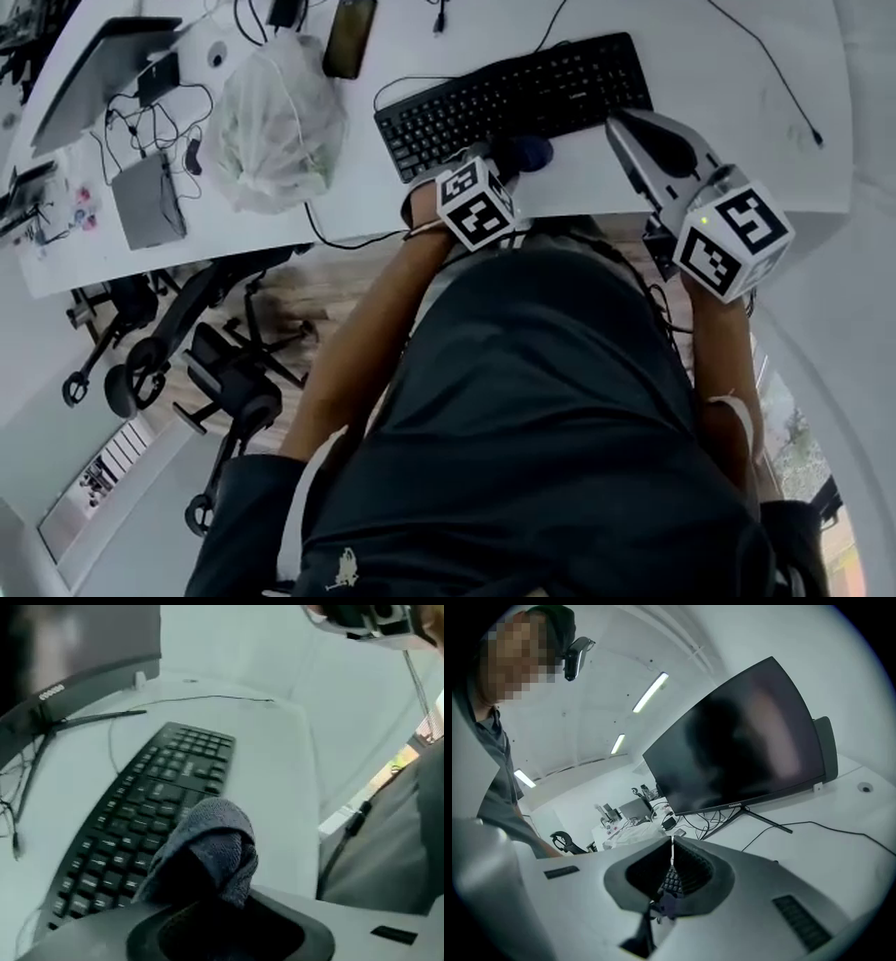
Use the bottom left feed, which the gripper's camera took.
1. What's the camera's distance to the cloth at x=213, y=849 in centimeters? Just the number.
7.6
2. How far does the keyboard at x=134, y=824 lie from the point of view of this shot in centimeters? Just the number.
13.5
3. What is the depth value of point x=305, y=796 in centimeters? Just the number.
23.1
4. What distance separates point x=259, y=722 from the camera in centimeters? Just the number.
39.2
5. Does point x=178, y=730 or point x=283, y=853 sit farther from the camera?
point x=178, y=730
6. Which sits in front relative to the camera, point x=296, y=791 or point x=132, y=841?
point x=132, y=841
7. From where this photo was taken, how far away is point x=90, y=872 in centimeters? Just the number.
9.5
